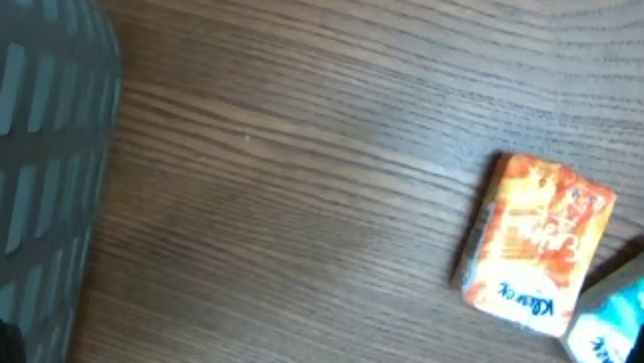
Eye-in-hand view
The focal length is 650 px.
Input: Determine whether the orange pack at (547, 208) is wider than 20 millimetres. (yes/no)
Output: Yes
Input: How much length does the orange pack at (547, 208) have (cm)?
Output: Somewhere around 7.7 centimetres.
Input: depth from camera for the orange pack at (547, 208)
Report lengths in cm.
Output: About 30.5 centimetres.
